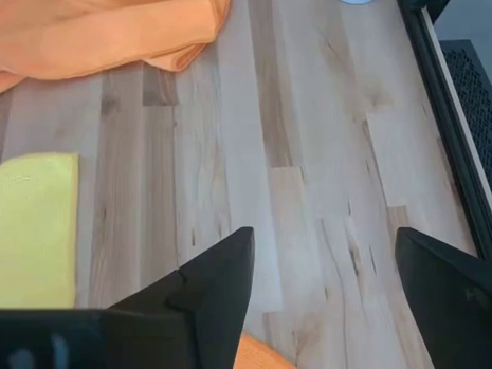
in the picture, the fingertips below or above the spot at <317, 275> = above
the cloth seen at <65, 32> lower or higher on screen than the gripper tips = higher
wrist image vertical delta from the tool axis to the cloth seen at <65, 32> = 7.7 cm up
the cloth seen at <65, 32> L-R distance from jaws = 26.0 cm left
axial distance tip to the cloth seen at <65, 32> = 30.8 cm
